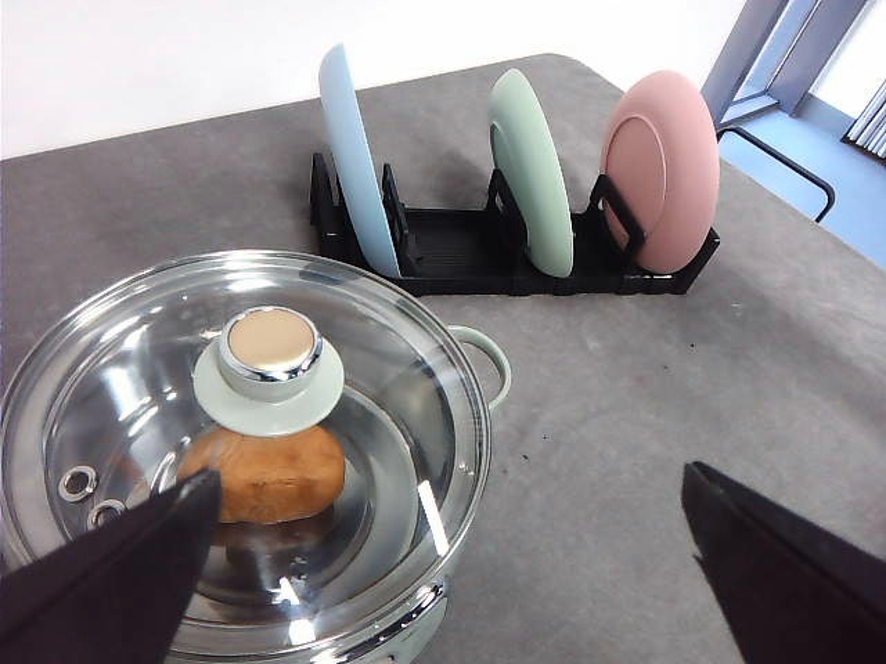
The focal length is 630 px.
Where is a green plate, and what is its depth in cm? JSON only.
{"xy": [533, 173], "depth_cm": 53.8}
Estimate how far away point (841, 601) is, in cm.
7.5
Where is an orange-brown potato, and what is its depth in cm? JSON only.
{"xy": [263, 473], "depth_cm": 35.5}
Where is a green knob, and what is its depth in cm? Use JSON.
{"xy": [269, 363], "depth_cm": 28.7}
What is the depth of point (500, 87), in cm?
54.3
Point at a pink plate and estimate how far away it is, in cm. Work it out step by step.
Location: (662, 166)
Opposite edges: (660, 72), (660, 271)
Apparent size = 271 - 72 = 199 px
Actual size ≈ 19.2 cm
Distance from the camera = focal length * actual size / apparent size = 630 * 19.2 / 199 = 60.8 cm
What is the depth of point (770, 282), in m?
0.763
